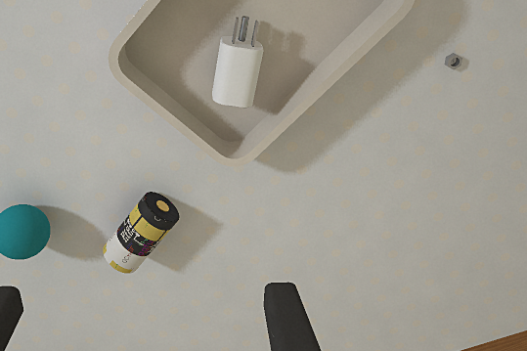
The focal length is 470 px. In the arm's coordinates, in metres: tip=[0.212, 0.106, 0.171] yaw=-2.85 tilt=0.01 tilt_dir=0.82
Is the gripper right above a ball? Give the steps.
Ball: pixel (21, 232)
Where the gripper would land: (181, 68)
Offset right in the picture ≈ -0.121 m
Offset up in the picture ≈ -0.114 m
Picture right, in the arm's axes = (cos(yaw), sin(yaw)) = (cos(-2.85), sin(-2.85)) = (-0.958, -0.287)
Picture up, in the arm's axes = (-sin(yaw), cos(yaw)) = (0.287, -0.958)
Move = offset right * picture right + offset up * picture up = -0.121 * (-0.958, -0.287) + (-0.114) * (0.287, -0.958) = (0.083, 0.144) m
Target = tip + move = (0.212, 0.106) + (0.083, 0.144) = (0.295, 0.250) m
Distance to move = sqrt(0.083^2 + 0.144^2) = 0.166 m
Lined up (within 0.02 m)? 0.166 >= 0.02, so no
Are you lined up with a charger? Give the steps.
Charger: pixel (238, 67)
Where the gripper would land: (181, 68)
Offset right in the picture ≈ 0.037 m
Offset up in the picture ≈ 0.010 m
Picture right, in the arm's axes = (cos(yaw), sin(yaw)) = (cos(-2.85), sin(-2.85)) = (-0.958, -0.287)
Picture up, in the arm's axes = (-sin(yaw), cos(yaw)) = (0.287, -0.958)
Move = offset right * picture right + offset up * picture up = 0.037 * (-0.958, -0.287) + 0.010 * (0.287, -0.958) = (-0.033, -0.020) m
Target = tip + move = (0.212, 0.106) + (-0.033, -0.020) = (0.179, 0.086) m
Distance to move = sqrt((-0.033)^2 + (-0.020)^2) = 0.039 m
Lined up (within 0.02 m)? 0.039 >= 0.02, so no
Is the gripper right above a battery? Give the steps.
Battery: pixel (141, 233)
Where the gripper would land: (181, 68)
Offset right in the picture ≈ -0.033 m
Offset up in the picture ≈ -0.120 m
Picture right, in the arm's axes = (cos(yaw), sin(yaw)) = (cos(-2.85), sin(-2.85)) = (-0.958, -0.287)
Picture up, in the arm's axes = (-sin(yaw), cos(yaw)) = (0.287, -0.958)
Move = offset right * picture right + offset up * picture up = -0.033 * (-0.958, -0.287) + (-0.120) * (0.287, -0.958) = (-0.003, 0.124) m
Target = tip + move = (0.212, 0.106) + (-0.003, 0.124) = (0.209, 0.230) m
Distance to move = sqrt((-0.003)^2 + 0.124^2) = 0.124 m
Lined up (within 0.02 m)? 0.124 >= 0.02, so no
